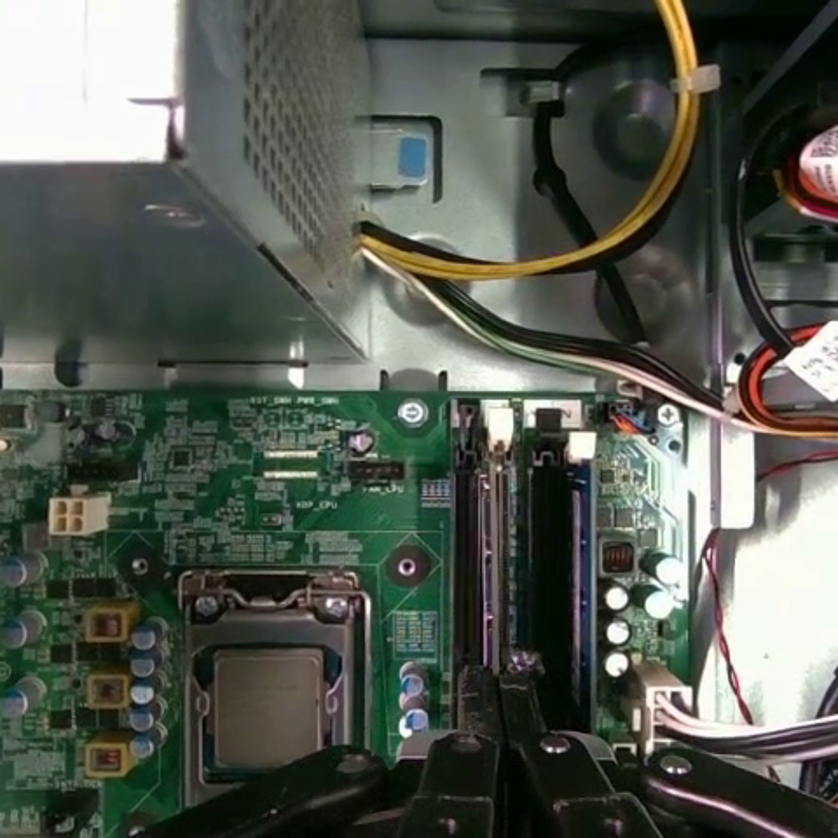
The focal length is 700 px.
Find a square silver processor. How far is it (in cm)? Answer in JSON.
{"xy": [267, 707], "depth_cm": 18.9}
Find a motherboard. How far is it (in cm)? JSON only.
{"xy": [166, 594], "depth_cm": 19.4}
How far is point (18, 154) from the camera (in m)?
0.055
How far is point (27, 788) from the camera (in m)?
0.192
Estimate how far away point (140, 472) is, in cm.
19.5
